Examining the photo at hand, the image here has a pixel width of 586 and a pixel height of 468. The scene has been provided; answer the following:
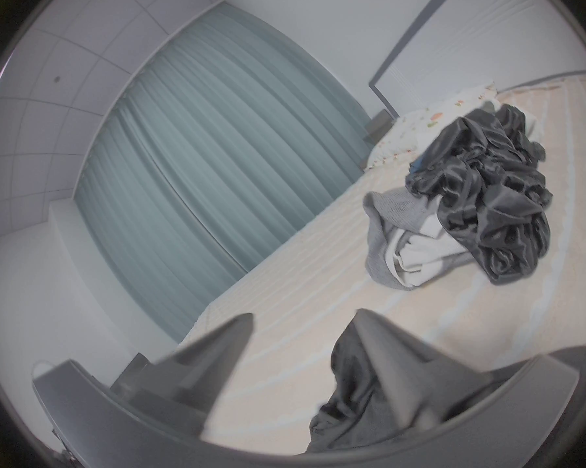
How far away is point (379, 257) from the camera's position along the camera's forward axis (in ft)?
0.737

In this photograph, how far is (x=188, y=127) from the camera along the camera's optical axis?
118.3 cm

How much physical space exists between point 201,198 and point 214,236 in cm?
35.6

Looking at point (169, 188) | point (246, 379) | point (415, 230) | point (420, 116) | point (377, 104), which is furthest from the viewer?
point (169, 188)

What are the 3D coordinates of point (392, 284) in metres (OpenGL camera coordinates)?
(0.136, -0.071, -0.206)

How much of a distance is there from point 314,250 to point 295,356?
1.223ft

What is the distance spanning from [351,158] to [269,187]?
0.729 meters

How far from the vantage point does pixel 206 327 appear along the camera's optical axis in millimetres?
736

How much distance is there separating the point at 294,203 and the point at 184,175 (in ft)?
3.285

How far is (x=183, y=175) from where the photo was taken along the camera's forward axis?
4.234 feet

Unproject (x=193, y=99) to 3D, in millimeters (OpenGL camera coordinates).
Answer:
(-901, 1183, -1114)

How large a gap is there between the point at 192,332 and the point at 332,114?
1886 mm

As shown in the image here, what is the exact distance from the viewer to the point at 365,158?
1.234 meters

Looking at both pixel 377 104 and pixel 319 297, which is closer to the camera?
pixel 319 297

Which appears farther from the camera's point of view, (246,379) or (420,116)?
(420,116)

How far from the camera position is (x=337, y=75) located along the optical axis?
1015 millimetres

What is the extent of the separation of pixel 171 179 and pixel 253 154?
798 millimetres

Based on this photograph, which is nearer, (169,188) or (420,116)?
(420,116)

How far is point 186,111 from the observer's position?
1.141 meters

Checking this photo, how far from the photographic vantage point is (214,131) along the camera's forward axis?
3.945ft

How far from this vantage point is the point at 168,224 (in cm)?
139.7

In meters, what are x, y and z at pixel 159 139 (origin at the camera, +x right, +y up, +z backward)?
(-1.257, 0.861, -1.192)

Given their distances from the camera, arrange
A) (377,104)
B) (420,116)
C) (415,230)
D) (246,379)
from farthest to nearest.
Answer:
(377,104) → (420,116) → (246,379) → (415,230)
